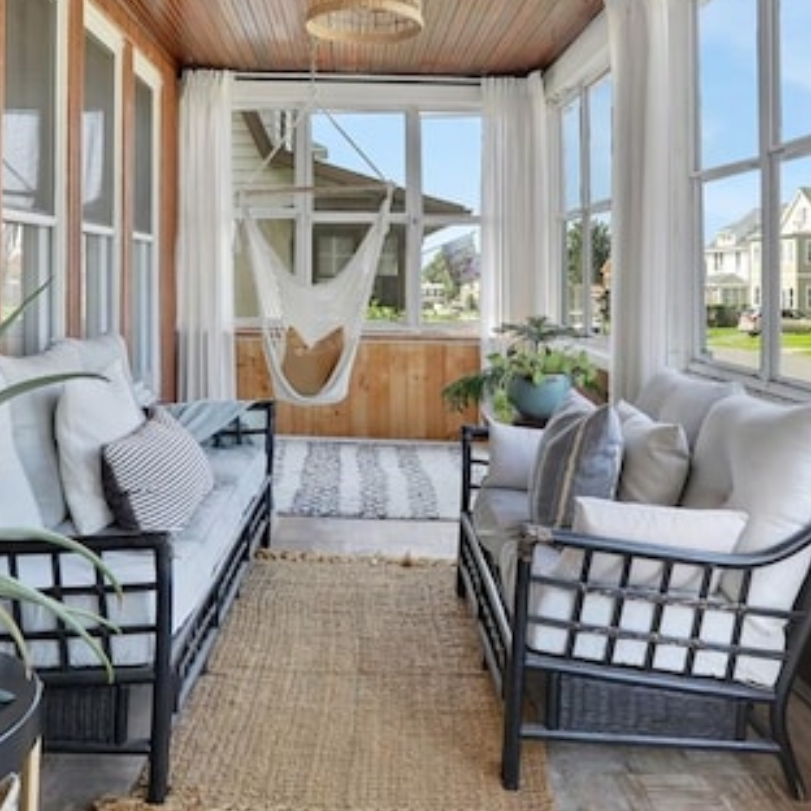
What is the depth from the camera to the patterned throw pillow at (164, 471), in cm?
202.9
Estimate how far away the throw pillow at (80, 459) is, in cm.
202.0
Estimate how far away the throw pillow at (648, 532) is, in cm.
173.2
